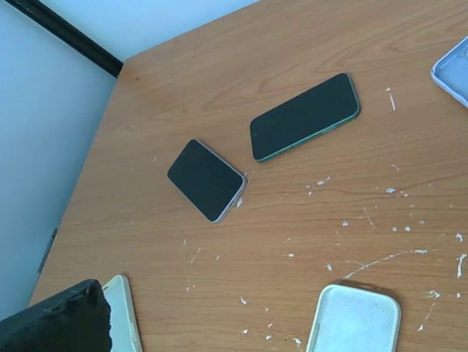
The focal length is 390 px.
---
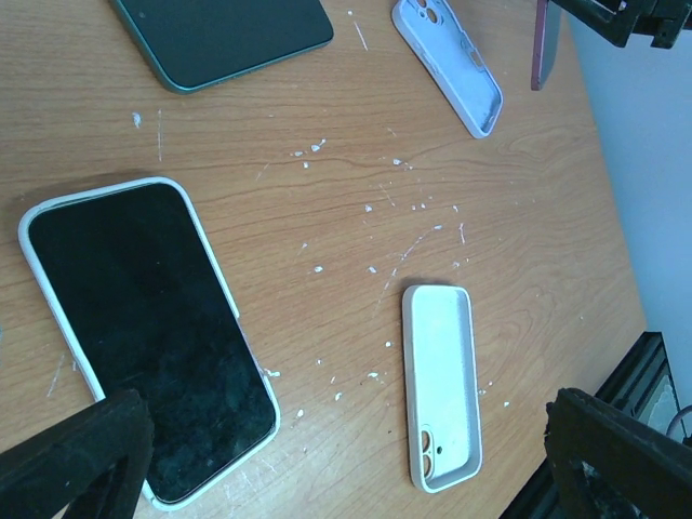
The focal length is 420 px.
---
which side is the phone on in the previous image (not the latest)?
Right.

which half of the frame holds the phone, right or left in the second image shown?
Left.

